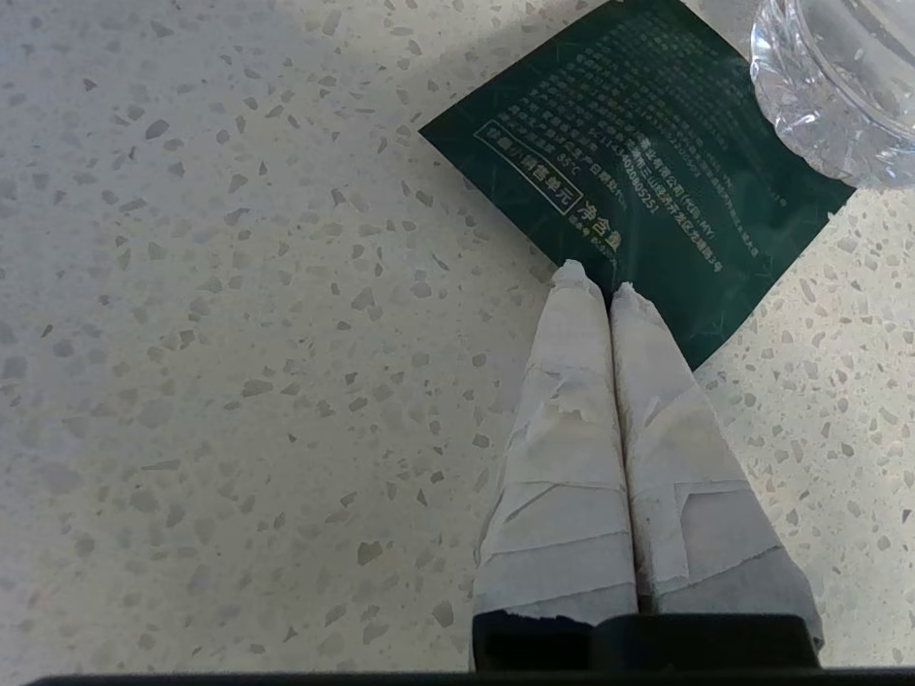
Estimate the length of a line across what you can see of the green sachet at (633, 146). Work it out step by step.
Actual size ≈ 7.5 cm
Edges: (534, 50), (775, 283)
Apparent size = √((775 - 534)² + (283 - 50)²) = 335 px
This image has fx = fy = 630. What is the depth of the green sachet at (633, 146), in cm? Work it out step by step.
Depth = focal length × actual size / apparent size = 630 × 7.5 / 335 = 14.1 cm
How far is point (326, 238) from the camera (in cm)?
12.0
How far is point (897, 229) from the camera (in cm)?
15.4
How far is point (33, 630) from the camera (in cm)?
9.4
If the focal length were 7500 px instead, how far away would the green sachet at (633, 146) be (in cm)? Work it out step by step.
Depth = focal length × actual size / apparent size = 7500 × 7.5 / 335 = 167.9 cm
